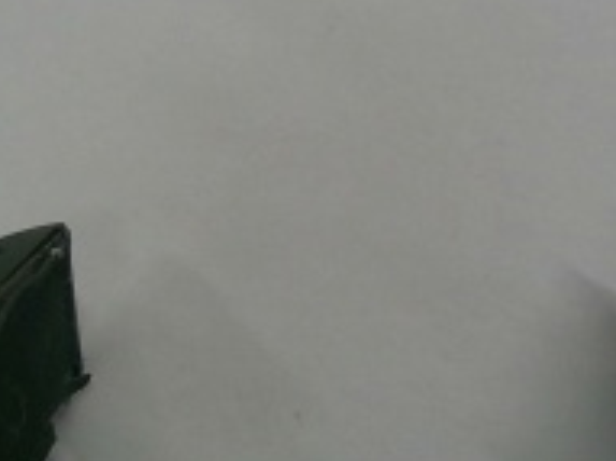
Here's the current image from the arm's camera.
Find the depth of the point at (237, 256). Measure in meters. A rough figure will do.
around 0.11 meters
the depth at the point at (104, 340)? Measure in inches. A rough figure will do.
around 4 inches
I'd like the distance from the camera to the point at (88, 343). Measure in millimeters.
around 107 millimeters
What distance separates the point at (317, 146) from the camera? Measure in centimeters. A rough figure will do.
around 12 centimeters
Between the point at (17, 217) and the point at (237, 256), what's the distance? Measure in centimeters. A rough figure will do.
around 4 centimeters
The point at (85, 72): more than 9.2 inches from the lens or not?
no
